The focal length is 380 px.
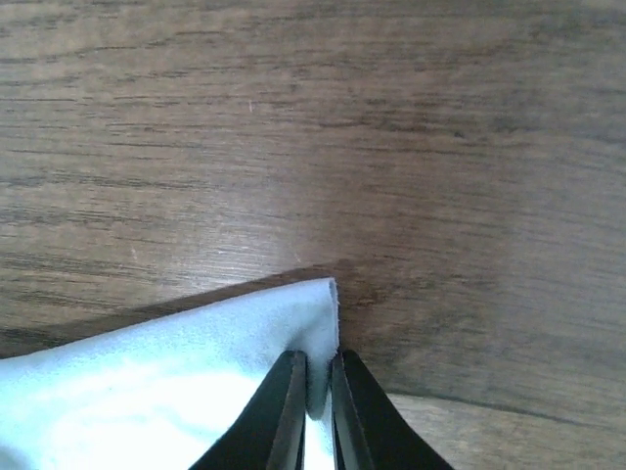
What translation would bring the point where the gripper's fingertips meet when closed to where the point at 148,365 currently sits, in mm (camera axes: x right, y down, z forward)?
(-45, 0, 5)

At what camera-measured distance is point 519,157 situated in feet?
0.241

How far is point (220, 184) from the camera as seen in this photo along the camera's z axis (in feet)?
0.281

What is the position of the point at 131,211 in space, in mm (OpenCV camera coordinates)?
(-43, -6, 92)

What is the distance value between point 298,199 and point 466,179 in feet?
0.114

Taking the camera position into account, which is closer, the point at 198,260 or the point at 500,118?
the point at 500,118

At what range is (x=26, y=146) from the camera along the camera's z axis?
0.298ft

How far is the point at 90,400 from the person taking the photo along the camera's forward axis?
0.109 metres

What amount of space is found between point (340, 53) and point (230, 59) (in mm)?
22

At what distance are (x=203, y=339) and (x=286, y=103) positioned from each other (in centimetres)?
5.9

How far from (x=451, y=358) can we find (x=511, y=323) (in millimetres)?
16

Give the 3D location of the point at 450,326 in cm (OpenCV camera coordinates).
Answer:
(3.2, 2.1, 8.7)

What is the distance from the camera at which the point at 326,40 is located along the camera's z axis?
0.237ft

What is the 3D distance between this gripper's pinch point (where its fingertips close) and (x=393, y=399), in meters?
0.021

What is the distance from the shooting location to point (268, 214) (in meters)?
0.086

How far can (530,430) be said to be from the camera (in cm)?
9.3

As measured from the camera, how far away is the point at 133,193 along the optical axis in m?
0.090

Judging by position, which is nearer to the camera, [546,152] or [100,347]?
[546,152]

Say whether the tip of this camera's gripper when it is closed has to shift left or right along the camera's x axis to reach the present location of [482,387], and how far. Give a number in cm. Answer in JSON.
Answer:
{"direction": "right", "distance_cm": 4.0}

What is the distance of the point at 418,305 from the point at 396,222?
20mm

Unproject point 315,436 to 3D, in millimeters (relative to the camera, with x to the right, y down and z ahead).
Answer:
(1, 50, 95)

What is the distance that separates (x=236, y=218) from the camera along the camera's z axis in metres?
0.088

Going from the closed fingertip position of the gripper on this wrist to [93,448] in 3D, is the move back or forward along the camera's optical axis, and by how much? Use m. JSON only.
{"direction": "forward", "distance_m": 0.021}

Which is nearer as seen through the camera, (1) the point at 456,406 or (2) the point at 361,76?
(2) the point at 361,76

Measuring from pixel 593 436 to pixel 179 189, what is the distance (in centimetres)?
11.4
